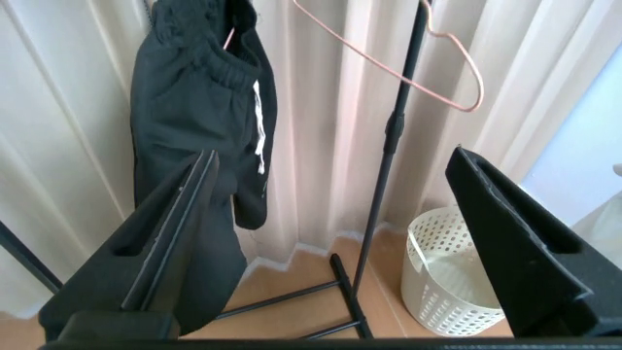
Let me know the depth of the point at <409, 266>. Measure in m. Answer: 1.06
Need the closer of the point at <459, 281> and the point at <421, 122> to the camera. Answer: point at <421, 122>
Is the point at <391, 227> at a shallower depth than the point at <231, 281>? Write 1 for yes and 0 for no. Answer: 0
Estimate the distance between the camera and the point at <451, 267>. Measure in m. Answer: 1.31
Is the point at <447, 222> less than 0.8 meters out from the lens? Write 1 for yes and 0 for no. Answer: 0
